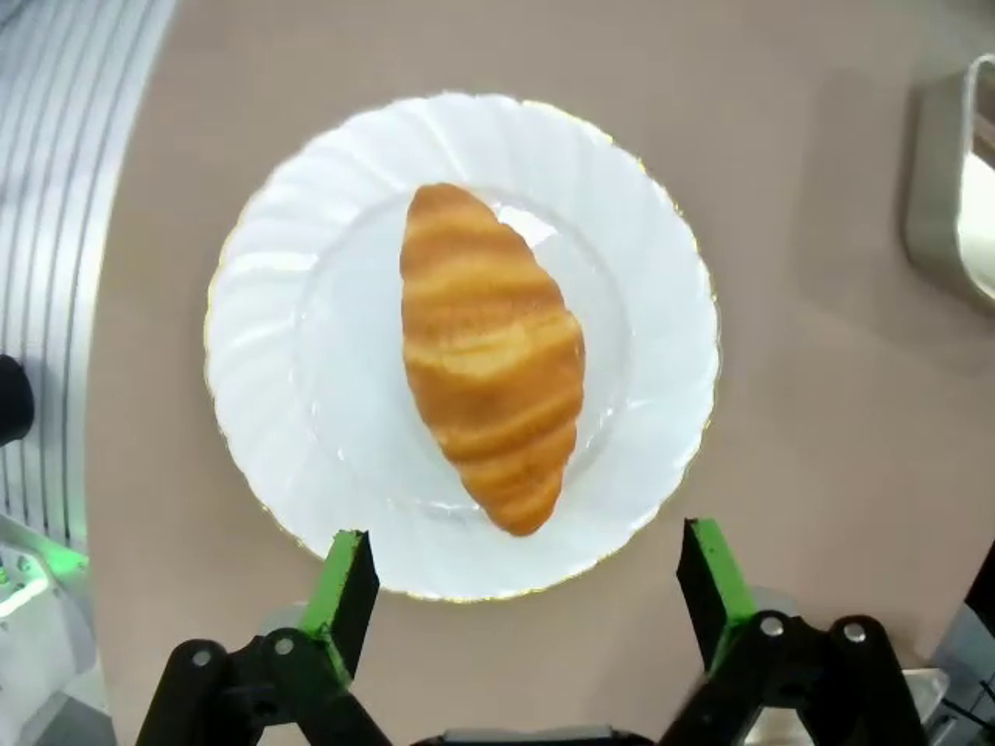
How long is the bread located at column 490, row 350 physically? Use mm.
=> Taking its longest dimension, the bread located at column 490, row 350 measures about 128 mm.
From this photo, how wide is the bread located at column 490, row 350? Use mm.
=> A grasp on the bread located at column 490, row 350 requires a jaw opening of about 68 mm.
